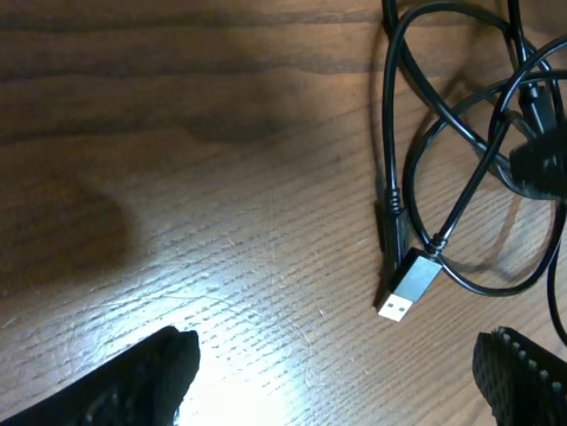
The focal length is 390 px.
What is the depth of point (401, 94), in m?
0.161
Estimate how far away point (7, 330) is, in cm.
10.3
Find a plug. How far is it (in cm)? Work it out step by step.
Location: (419, 270)
Edges: (386, 318), (428, 255)
Apparent span = √((428 - 386)² + (318 - 255)²) = 76 px
Real span ≈ 3.5 cm
Depth = focal length × real span / apparent span = 390 × 3.5 / 76 = 18.0 cm
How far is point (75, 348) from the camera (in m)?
0.112
